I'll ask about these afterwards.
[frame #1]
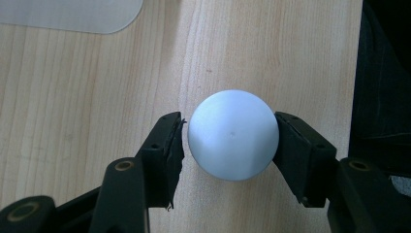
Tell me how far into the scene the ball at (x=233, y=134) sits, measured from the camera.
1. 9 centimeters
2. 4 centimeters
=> 1
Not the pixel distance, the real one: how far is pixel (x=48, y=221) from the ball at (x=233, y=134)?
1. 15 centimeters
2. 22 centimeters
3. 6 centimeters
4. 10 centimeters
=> 3
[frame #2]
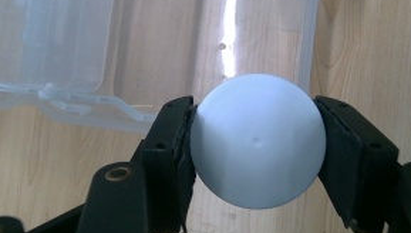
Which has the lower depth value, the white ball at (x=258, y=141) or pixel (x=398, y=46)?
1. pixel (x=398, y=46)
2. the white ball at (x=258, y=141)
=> 2
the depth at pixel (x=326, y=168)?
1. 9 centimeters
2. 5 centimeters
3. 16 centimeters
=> 1
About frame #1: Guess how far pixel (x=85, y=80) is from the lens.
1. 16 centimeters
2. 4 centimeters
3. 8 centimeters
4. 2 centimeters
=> 1
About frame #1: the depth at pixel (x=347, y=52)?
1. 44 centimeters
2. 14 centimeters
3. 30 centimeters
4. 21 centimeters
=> 2
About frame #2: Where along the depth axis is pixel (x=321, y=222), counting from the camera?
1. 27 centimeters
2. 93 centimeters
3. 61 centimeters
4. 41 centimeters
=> 1
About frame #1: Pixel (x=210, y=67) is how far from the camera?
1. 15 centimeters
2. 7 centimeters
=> 1
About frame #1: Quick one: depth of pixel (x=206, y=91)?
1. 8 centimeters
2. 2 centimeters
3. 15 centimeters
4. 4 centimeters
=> 3
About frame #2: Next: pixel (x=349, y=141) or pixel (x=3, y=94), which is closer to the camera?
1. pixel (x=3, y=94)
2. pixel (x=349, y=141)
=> 2
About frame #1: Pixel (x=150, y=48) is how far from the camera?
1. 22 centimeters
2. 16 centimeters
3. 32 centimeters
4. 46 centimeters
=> 2
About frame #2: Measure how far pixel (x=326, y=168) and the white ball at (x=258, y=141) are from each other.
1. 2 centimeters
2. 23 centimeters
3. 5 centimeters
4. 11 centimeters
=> 1
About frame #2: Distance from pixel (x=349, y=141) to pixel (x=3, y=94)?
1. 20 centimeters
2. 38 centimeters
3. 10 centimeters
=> 2
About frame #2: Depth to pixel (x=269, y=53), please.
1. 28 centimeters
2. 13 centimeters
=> 1
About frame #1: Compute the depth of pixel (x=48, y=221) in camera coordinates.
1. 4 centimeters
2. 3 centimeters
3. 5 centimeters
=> 3
